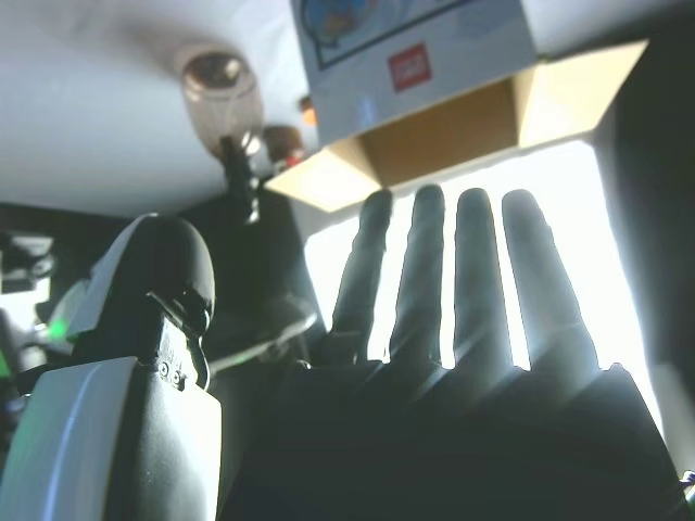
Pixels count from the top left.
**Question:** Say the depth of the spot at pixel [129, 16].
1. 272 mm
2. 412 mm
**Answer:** 1

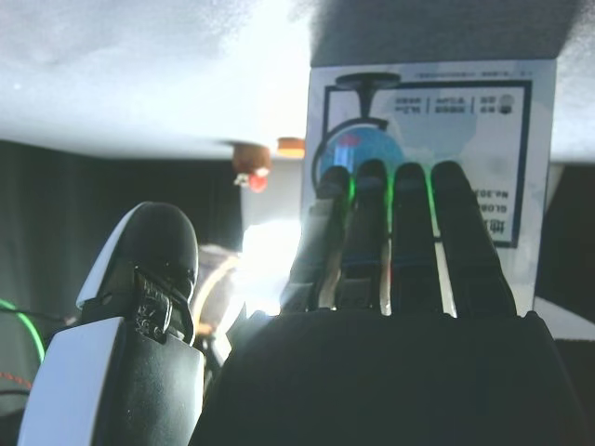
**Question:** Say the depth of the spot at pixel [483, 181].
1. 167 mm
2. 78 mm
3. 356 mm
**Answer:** 1

